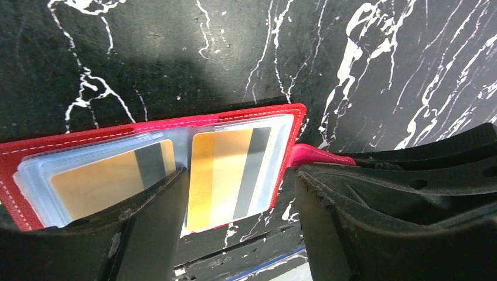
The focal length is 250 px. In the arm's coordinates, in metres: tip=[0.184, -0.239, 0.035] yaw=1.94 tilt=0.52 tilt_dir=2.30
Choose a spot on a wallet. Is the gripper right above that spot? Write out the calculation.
Wallet: at (71, 172)
Where the gripper would land: (228, 157)
Offset right in the picture ≈ -0.079 m
Offset up in the picture ≈ 0.024 m, ignoring height (the point only appears below the landing spot because of the viewpoint)
Picture right, in the arm's axes = (cos(yaw), sin(yaw)) = (cos(1.94), sin(1.94)) = (-0.361, 0.933)
Picture up, in the arm's axes = (-sin(yaw), cos(yaw)) = (-0.933, -0.361)
Move = offset right × picture right + offset up × picture up = -0.079 × (-0.361, 0.933) + 0.024 × (-0.933, -0.361) = (0.006, -0.082) m
New position = tip + move = (0.184, -0.239) + (0.006, -0.082) = (0.190, -0.321) m
Length of the move = √(0.006² + (-0.082)²) = 0.082 m
Lined up (within 0.02 m)? 0.082 ≥ 0.02, so no
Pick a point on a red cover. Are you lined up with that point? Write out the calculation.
Red cover: at (14, 150)
Where the gripper would land: (228, 157)
Offset right in the picture ≈ -0.094 m
Offset up in the picture ≈ 0.040 m
Picture right, in the arm's axes = (cos(yaw), sin(yaw)) = (cos(1.94), sin(1.94)) = (-0.361, 0.933)
Picture up, in the arm's axes = (-sin(yaw), cos(yaw)) = (-0.933, -0.361)
Move = offset right × picture right + offset up × picture up = -0.094 × (-0.361, 0.933) + 0.040 × (-0.933, -0.361) = (-0.003, -0.102) m
New position = tip + move = (0.184, -0.239) + (-0.003, -0.102) = (0.181, -0.341) m
Length of the move = √((-0.003)² + (-0.102)²) = 0.102 m
Lined up (within 0.02 m)? 0.102 ≥ 0.02, so no
